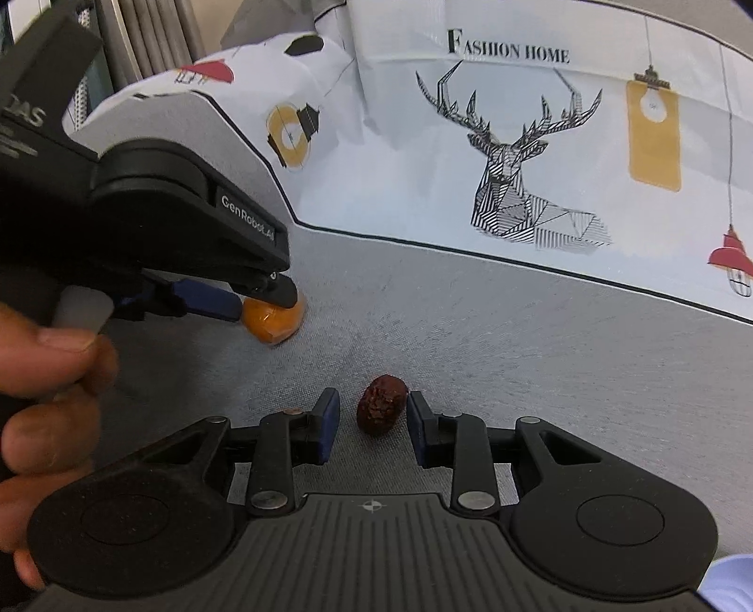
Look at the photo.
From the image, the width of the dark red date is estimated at 0.022 m.
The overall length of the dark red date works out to 0.033 m.
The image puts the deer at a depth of 0.291 m.
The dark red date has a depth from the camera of 0.169 m.
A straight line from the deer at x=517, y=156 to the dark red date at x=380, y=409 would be 0.266 m long.
